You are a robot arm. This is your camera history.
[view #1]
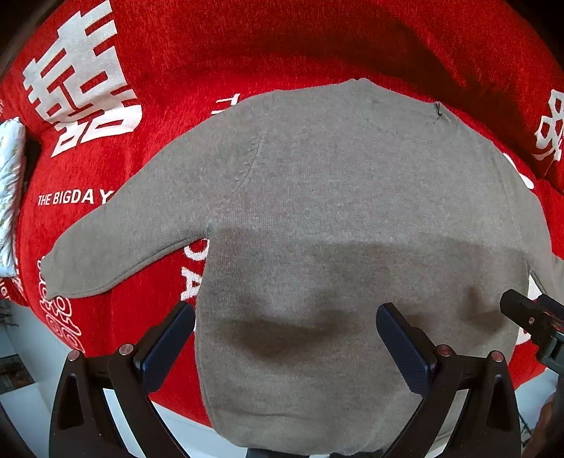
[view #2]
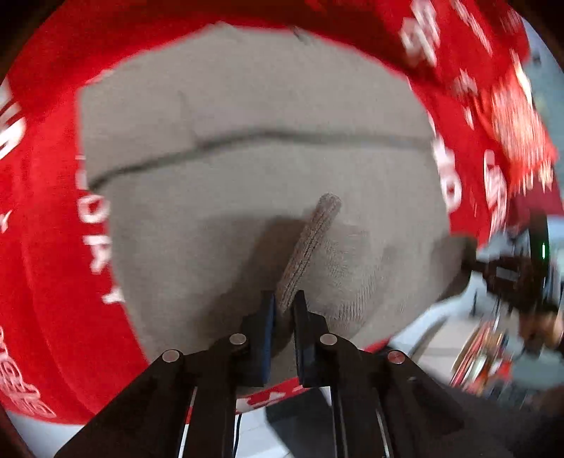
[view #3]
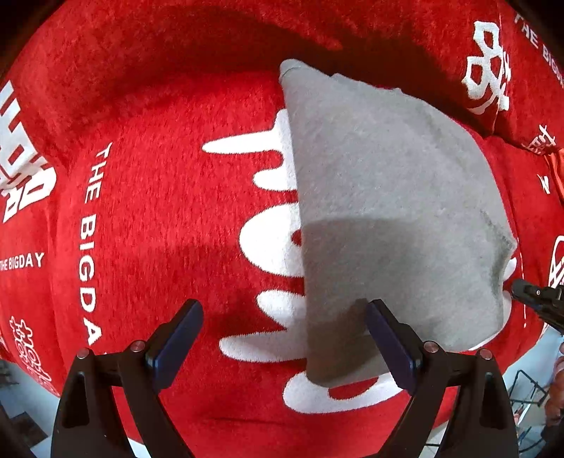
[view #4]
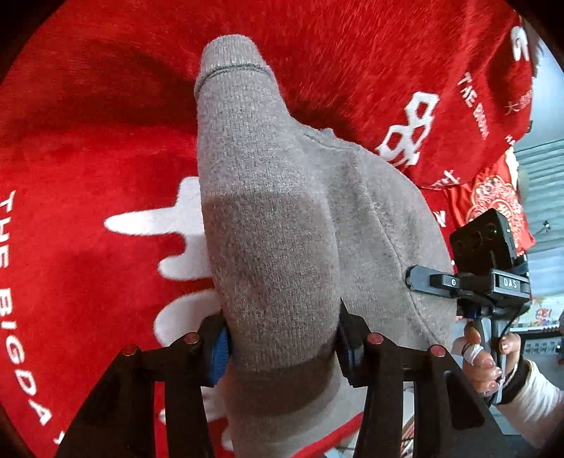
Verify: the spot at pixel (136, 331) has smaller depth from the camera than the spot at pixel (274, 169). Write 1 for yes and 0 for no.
0
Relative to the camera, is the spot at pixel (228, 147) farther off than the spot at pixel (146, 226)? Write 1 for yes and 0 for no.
0
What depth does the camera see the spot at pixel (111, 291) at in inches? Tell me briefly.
Estimated at 6.2 in.
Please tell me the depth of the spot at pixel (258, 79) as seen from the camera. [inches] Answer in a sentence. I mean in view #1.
I'd say 8.8 in.
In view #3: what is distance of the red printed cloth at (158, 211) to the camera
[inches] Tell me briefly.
Approximately 7.8 in.
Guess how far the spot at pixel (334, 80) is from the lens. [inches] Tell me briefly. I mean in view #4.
Around 6.6 in.
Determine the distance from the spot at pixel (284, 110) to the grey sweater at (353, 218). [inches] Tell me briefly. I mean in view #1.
5.1 in or so.
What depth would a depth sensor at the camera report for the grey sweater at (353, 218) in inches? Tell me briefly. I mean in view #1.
Estimated at 6.5 in.
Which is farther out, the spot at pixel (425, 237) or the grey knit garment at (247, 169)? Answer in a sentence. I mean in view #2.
That's the spot at pixel (425, 237).
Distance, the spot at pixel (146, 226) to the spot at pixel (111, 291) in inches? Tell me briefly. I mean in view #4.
Just about 3.0 in.
